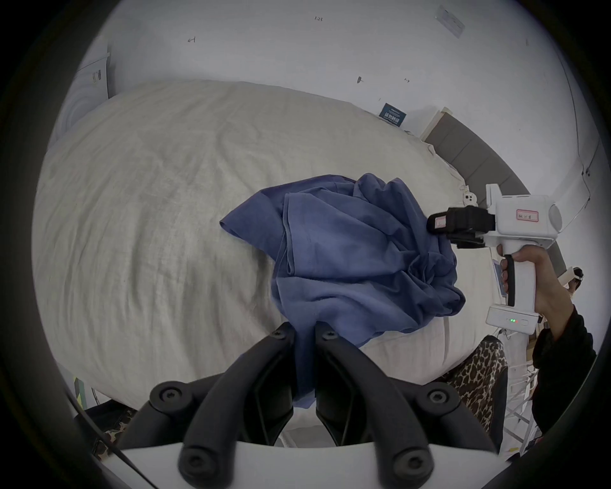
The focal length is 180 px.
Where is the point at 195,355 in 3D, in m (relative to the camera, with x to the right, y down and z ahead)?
(-0.104, 0.104, 0.129)

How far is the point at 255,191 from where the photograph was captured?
0.819ft

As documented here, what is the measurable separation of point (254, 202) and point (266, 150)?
165 millimetres

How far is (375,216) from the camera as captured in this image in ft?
0.845

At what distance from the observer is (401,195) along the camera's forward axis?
0.255 m

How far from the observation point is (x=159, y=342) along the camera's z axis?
0.390ft

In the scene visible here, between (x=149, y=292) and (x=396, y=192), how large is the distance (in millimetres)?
358

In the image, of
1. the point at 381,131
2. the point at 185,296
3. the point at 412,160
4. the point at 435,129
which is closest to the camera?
the point at 185,296

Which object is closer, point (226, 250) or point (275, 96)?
point (226, 250)

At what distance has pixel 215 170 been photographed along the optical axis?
0.246 meters

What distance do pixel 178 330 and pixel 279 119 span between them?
0.500m

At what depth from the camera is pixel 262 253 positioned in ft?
0.673

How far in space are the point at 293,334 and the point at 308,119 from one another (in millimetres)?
570

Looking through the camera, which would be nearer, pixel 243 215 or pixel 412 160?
pixel 243 215

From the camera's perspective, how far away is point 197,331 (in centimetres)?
14.1

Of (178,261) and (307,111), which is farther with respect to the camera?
(307,111)

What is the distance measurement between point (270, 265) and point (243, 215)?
2.61 inches

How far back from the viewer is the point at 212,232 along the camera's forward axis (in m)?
0.197

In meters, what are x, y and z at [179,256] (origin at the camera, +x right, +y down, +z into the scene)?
(-0.141, 0.013, 0.168)

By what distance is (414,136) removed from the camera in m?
0.903

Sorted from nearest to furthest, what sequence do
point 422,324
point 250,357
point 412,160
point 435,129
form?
point 250,357 → point 422,324 → point 412,160 → point 435,129

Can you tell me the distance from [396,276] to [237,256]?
193 millimetres

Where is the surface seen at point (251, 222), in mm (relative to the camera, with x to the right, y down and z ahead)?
(-62, -26, 199)
